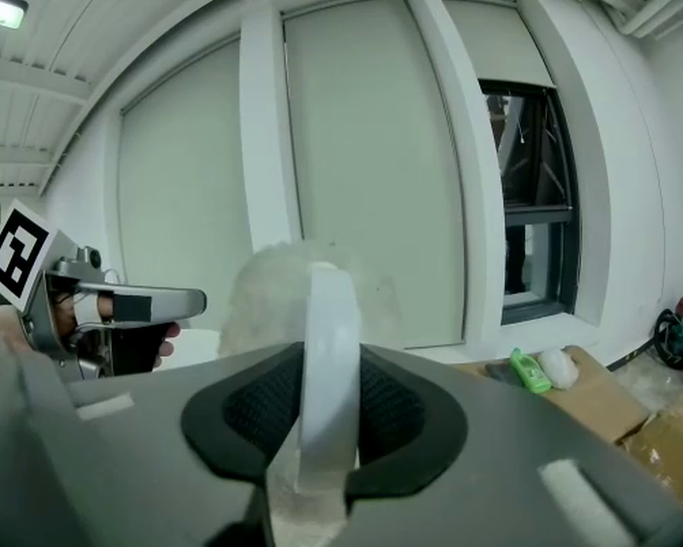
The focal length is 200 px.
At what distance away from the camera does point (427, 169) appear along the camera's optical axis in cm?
87.1

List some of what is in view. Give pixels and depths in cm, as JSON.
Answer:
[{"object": "white handle", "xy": [329, 315], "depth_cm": 9.9}]

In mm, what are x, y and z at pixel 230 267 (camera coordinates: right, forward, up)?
(-663, 1134, 26)

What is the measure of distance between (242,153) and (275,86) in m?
0.39

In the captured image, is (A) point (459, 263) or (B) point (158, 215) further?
(B) point (158, 215)

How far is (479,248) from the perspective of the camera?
79.7 cm

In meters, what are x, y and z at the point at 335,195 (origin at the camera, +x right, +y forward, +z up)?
(-0.029, 0.968, 0.388)

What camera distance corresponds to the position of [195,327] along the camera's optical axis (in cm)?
130.9

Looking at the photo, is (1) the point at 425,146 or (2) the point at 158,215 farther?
(2) the point at 158,215

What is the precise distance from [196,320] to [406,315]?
1.40 meters

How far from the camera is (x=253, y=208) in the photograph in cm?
88.7

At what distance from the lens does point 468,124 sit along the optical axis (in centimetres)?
64.5

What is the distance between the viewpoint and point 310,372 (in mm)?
85

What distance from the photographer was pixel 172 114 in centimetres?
95.6

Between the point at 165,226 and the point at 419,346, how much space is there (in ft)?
6.04

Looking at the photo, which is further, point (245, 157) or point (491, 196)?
point (245, 157)

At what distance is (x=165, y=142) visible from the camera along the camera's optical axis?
1.01m

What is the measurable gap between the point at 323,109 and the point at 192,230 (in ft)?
3.57
